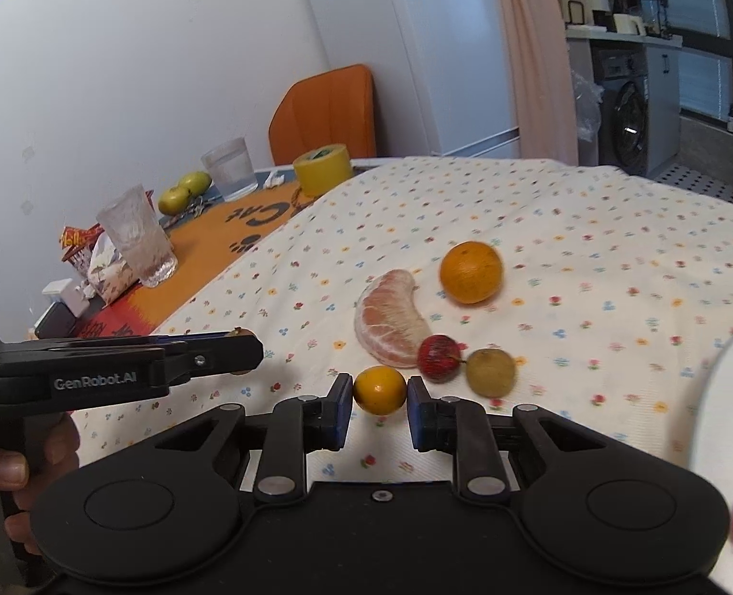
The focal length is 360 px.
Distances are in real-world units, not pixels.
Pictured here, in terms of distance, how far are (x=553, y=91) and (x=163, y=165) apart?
131.2 cm

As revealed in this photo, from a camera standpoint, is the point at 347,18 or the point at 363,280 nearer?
the point at 363,280

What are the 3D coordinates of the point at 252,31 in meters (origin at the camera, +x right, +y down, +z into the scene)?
(-0.415, -0.934, 0.952)

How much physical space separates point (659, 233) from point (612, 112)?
140.3 centimetres

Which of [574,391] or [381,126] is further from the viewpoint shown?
[381,126]

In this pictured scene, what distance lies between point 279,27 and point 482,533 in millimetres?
1416

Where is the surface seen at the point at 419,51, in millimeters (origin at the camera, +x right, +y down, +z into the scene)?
(125, -619, 738)

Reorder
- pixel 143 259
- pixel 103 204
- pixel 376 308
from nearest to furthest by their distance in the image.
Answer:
pixel 376 308
pixel 143 259
pixel 103 204

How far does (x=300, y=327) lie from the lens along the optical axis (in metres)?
0.267

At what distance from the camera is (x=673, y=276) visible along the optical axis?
0.623 feet

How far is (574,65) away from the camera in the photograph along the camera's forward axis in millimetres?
1001

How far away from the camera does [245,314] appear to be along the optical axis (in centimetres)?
30.2

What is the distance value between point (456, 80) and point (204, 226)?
0.749m

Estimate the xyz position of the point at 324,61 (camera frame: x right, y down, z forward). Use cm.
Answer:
(-16.6, -87.5, 111.5)

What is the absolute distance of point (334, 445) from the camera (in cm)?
9.6

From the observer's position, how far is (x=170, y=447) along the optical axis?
0.070 m

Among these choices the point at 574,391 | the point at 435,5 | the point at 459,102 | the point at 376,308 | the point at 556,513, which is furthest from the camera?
the point at 459,102

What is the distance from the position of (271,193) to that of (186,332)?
13.04 inches

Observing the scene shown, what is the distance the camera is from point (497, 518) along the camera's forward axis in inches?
1.87

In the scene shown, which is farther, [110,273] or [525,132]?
[525,132]

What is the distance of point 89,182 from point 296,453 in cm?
130.9

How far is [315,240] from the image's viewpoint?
348 millimetres

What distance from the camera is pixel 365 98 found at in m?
0.900
